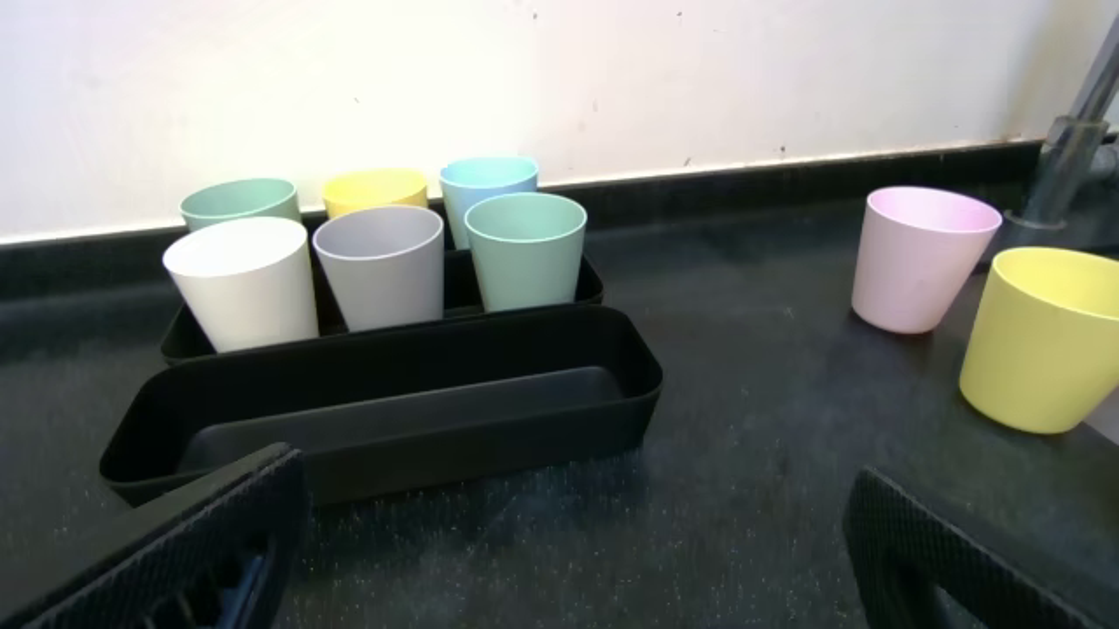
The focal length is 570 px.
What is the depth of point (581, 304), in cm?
34.8
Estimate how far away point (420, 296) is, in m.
0.345
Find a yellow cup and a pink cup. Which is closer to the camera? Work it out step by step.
Yellow cup: at (1048, 338), depth: about 28.9 cm
Pink cup: at (925, 255), depth: about 36.7 cm
Compare the depths: 28.9 < 36.7
Answer: yellow cup
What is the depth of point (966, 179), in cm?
62.4
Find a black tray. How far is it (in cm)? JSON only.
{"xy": [404, 406], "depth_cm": 34.3}
